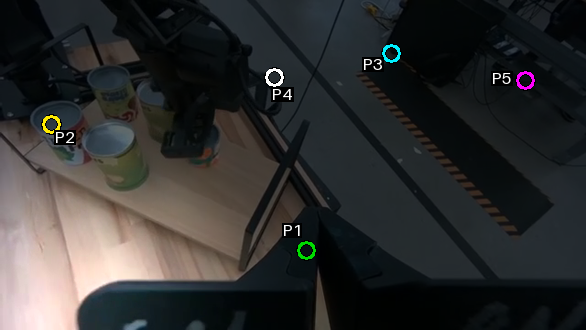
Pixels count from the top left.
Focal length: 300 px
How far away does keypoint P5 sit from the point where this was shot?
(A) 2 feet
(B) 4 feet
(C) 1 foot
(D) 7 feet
D
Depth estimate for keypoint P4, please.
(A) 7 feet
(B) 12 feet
A
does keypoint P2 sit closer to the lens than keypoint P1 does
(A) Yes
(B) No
B
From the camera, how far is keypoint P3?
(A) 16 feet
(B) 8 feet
B
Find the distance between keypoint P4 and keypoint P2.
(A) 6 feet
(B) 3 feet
A
